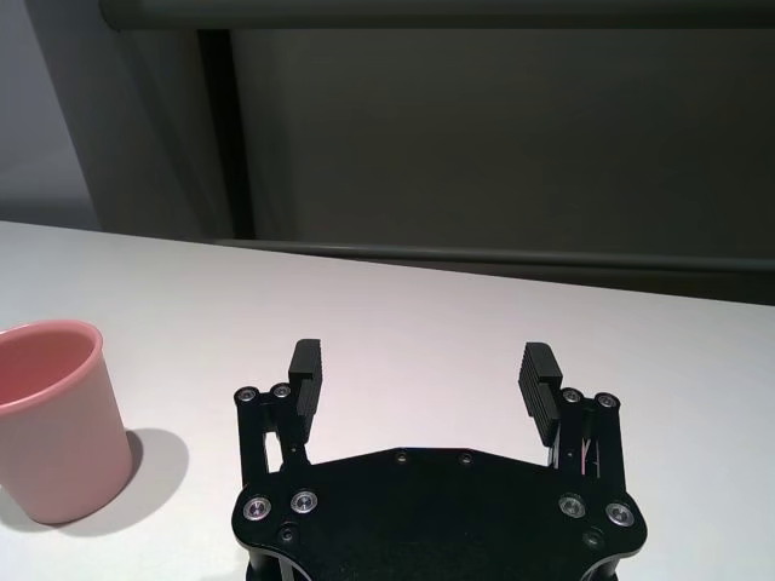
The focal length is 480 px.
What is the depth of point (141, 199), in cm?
70.9
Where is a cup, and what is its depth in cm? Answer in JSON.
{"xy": [65, 454], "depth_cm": 21.8}
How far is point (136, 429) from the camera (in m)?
0.29
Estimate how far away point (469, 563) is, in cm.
9.6
